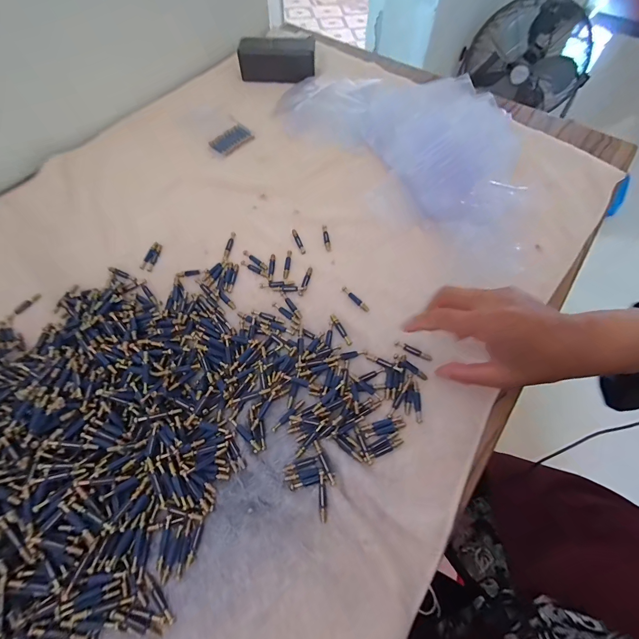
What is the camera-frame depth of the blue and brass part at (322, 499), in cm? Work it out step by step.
Edge pixels: (321, 470), (323, 522)
Actual span across the view ~ 4.5 cm
Span in the image = sqrt((323 - 321)**2 + (522 - 470)**2) = 52 px
Focal length ~ 350 px
Depth = focal length * actual span / span in the image = 350 * 4.5 / 52 = 30.3 cm
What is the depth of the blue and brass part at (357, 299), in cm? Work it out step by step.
Edge pixels: (342, 287), (368, 311)
Actual span across the view ~ 4.0 cm
Span in the image = sqrt((368 - 342)**2 + (311 - 287)**2) = 35 px
Depth = focal length * actual span / span in the image = 350 * 4.0 / 35 = 40.0 cm
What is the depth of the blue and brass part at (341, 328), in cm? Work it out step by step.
Edge pixels: (331, 315), (350, 345)
Actual span across the view ~ 3.9 cm
Span in the image = sqrt((350 - 331)**2 + (345 - 315)**2) = 36 px
Depth = focal length * actual span / span in the image = 350 * 3.9 / 36 = 37.9 cm
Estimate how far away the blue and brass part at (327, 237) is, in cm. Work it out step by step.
Edge pixels: (324, 225), (328, 251)
Actual span across the view ~ 3.4 cm
Span in the image = sqrt((328 - 324)**2 + (251 - 225)**2) = 26 px
Depth = focal length * actual span / span in the image = 350 * 3.4 / 26 = 45.8 cm
